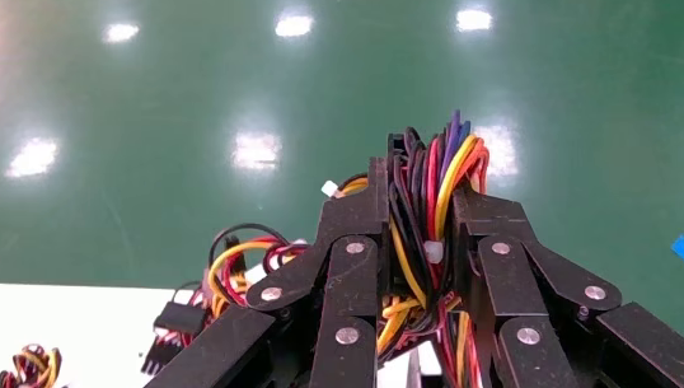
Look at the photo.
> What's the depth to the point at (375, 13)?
7.2 ft
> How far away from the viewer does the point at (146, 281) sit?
4.9 ft
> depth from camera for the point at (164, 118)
6.1 ft
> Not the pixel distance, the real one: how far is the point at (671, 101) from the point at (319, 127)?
3.9 ft
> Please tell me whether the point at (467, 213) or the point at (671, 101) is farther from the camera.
the point at (671, 101)
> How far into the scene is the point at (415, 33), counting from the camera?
6.9 ft
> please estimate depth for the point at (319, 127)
5.9 ft
